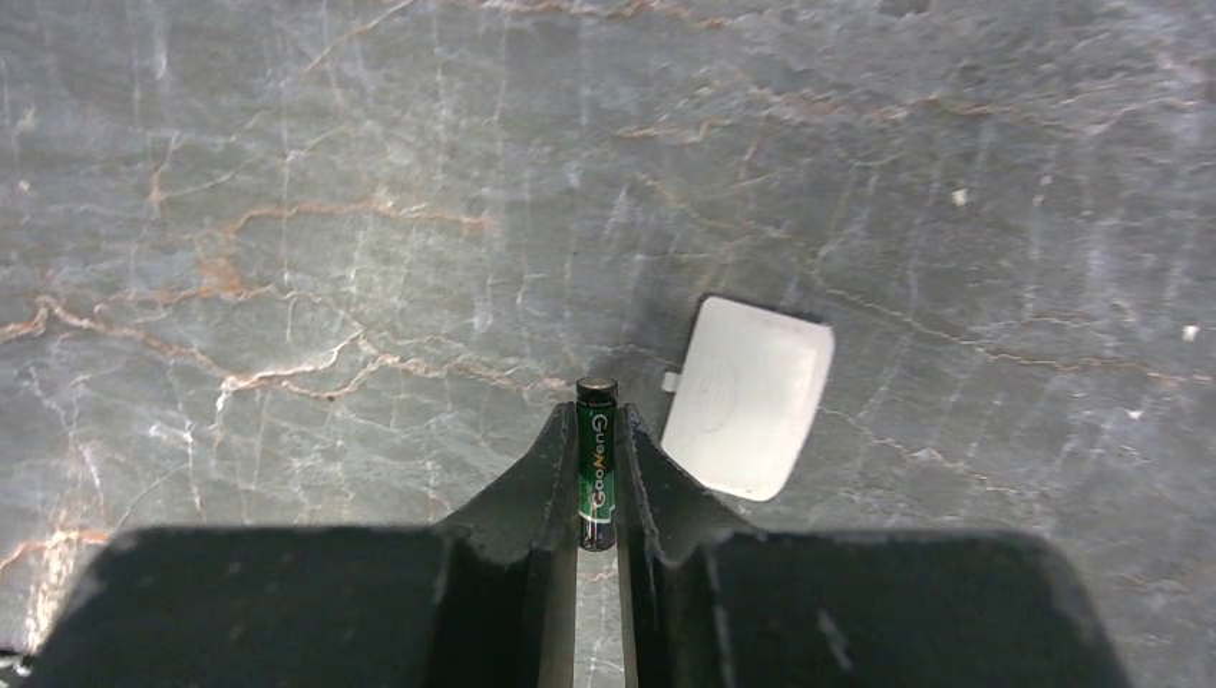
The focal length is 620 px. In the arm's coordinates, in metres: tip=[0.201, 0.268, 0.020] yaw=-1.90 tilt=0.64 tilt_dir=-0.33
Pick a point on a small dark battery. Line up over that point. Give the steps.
Small dark battery: at (597, 387)
Spot straight below the gripper: (598, 415)
Error right in the picture: about 0.000 m
Error up in the picture: about 0.009 m
Picture right, in the arm's axes = (cos(yaw), sin(yaw)) = (cos(-1.90), sin(-1.90)) = (-0.323, -0.946)
Picture up, in the arm's axes = (-sin(yaw), cos(yaw)) = (0.946, -0.323)
Move = error right * picture right + error up * picture up = 0.000 * (-0.323, -0.946) + 0.009 * (0.946, -0.323) = (0.009, -0.003) m
Target = tip + move = (0.201, 0.268) + (0.009, -0.003) = (0.210, 0.265) m
Length of the move = sqrt(0.009^2 + (-0.003)^2) = 0.009 m
Already lined up (within 0.02 m)? 0.009 < 0.02, so yes
